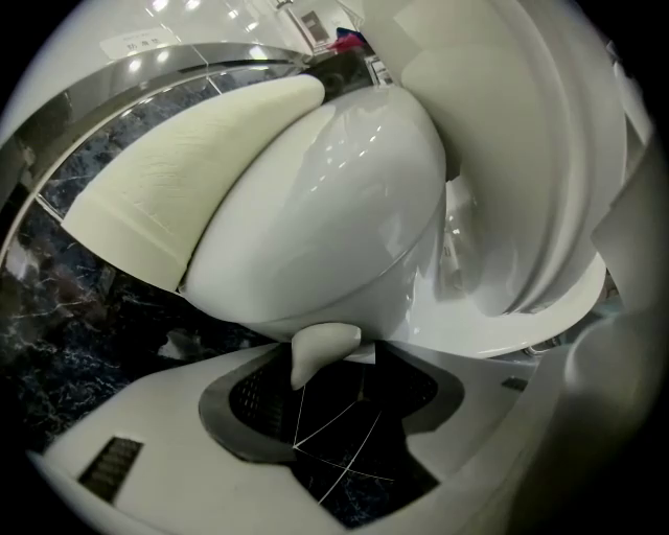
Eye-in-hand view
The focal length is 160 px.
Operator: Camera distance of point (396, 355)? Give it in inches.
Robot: 2.7
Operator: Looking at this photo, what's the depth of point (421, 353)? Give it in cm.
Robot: 6.5
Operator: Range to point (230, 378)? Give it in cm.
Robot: 4.7
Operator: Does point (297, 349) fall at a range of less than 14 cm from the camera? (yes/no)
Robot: Yes.
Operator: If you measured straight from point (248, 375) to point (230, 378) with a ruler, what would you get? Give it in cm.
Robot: 0.7
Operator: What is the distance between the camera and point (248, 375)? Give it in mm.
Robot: 51
